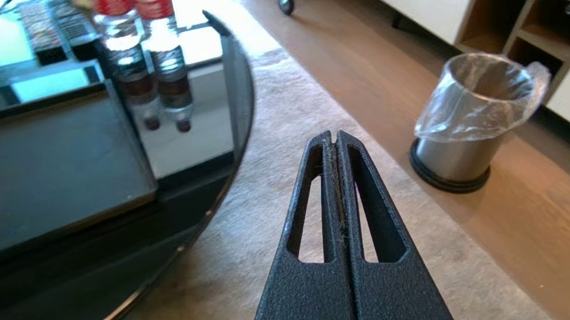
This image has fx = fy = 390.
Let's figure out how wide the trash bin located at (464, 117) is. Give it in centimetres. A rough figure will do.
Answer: 18 cm
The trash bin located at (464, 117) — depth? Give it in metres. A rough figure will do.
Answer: 0.86 m
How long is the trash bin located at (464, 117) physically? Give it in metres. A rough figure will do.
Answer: 0.37 m
